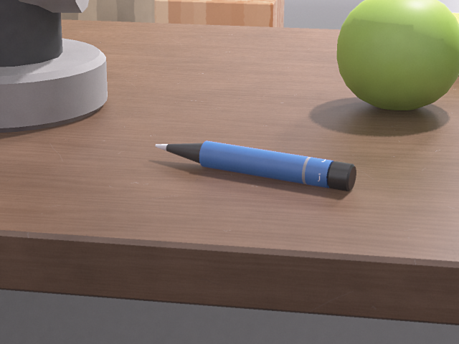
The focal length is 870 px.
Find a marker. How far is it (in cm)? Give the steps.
Pixel: (268, 164)
Edge pixels: (253, 174), (257, 149)
Apparent span = √((257 - 253)² + (174 - 149)²) = 25 px
Actual span ≈ 1.4 cm
Distance from the camera = focal length × actual span / apparent span = 870 × 1.4 / 25 = 48.7 cm
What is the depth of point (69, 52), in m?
0.586
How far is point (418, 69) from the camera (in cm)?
54.7
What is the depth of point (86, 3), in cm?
57.7
